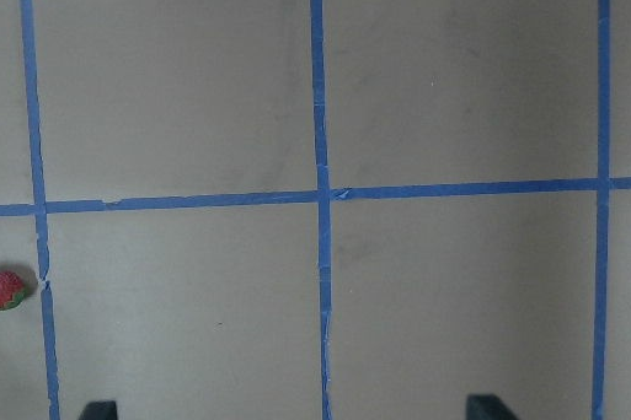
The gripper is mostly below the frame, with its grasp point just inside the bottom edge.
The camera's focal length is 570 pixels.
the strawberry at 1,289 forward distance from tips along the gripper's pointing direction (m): 0.31
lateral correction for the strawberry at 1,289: left
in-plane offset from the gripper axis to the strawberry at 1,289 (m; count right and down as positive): (-0.22, 0.04)
